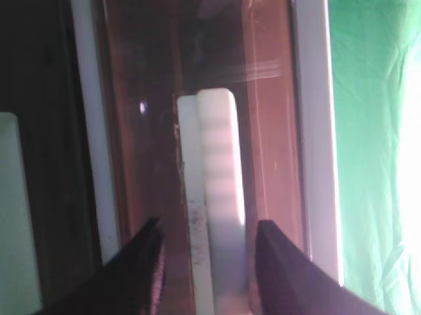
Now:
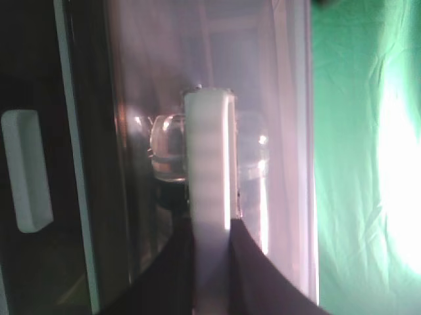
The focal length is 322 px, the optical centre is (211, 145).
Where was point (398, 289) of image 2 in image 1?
out of view
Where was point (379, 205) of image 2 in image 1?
[401, 244]
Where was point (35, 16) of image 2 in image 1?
out of view
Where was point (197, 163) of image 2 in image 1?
moved
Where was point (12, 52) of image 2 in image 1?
out of view
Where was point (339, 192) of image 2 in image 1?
[349, 227]
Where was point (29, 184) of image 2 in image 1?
out of view
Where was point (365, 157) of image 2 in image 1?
[382, 181]
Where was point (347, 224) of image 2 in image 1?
[360, 268]
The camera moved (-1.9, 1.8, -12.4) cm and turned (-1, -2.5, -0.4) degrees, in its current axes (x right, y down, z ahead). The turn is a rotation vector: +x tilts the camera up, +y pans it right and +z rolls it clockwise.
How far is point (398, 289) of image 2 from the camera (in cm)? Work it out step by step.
Same point in image 1: out of view, so can't triangulate
Depth ≈ 50.7 cm
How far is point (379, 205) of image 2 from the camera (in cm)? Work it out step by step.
Same point in image 1: (401, 244)
Lens distortion: small
Corrected for the turn = (401, 244) rotated by (1, 2.5, 0.4) degrees = (419, 242)
Parallax in x = 419 − 379 = 40 px
Pixels from centre = 419 − 211 = 208 px
Depth = (focal length × move right − pixels from centre × move ahead) / parallax = (322 × (-1.9) − 208 × (-12.4)) / 40 = (-611.8 − (-2579.2)) / 40 = 1967.4 / 40 = 49.2 cm
